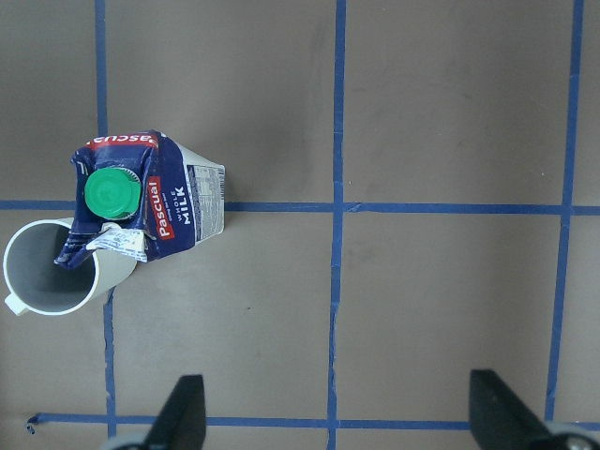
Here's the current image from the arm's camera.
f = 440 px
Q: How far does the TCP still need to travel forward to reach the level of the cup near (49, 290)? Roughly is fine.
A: 24 centimeters
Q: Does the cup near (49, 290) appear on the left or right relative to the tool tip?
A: Left
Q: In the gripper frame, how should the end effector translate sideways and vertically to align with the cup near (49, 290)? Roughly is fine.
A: Left 25 centimeters, down 3 centimeters
